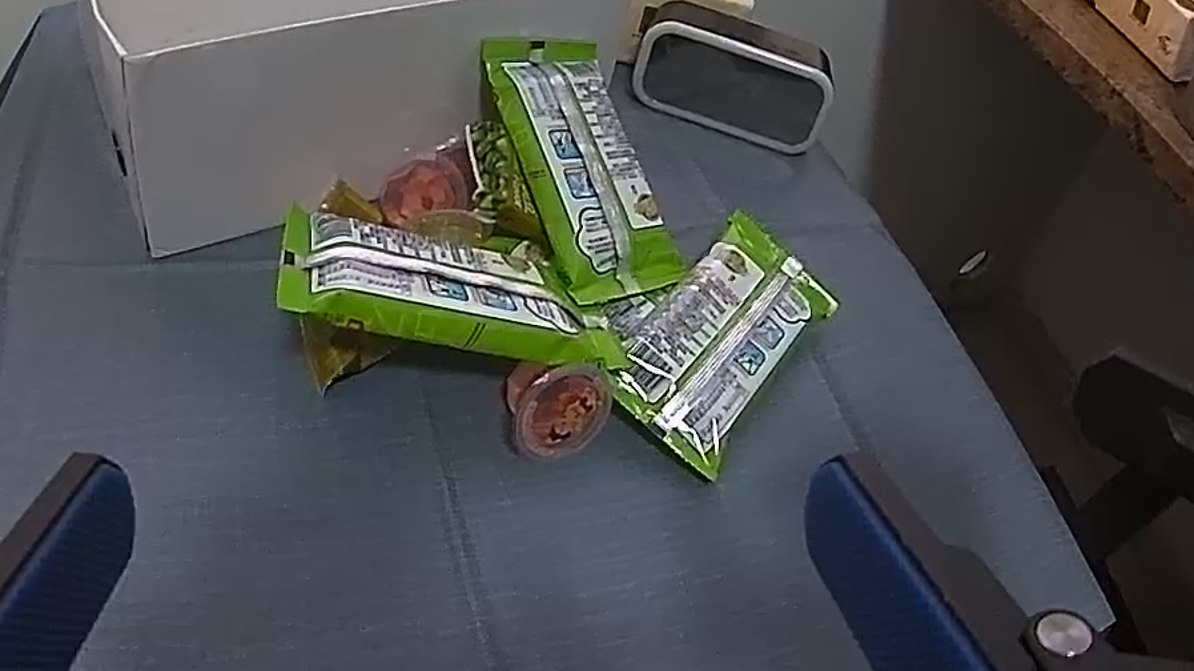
Prompt: In terms of the image's left and right, which way does the green packet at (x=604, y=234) go to reach the white box at (x=286, y=36)?
Response: left

Prompt: Down or up in the picture: which way must the white box at (x=286, y=36) go to end up at the green packet?
Response: down

